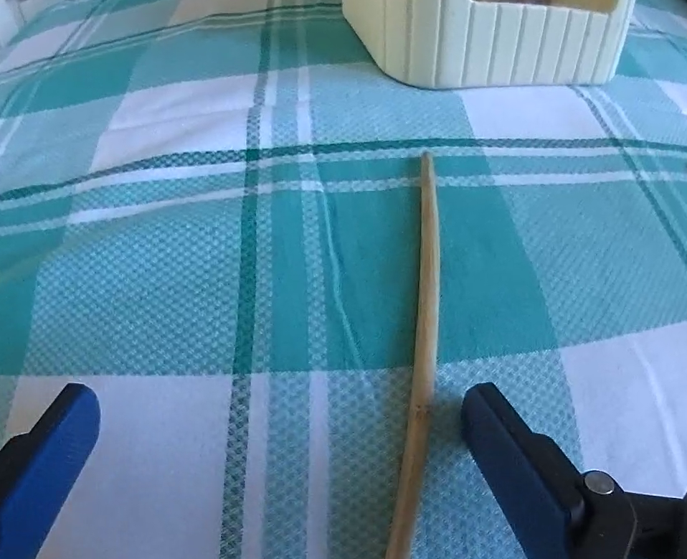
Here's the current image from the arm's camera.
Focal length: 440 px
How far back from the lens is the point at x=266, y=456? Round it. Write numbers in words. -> eleven centimetres
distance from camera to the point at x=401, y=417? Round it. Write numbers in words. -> eleven centimetres
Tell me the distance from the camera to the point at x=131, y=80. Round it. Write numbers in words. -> twenty-two centimetres
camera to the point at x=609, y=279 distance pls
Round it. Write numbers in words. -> fourteen centimetres
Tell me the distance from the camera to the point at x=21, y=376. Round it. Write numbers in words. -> twelve centimetres
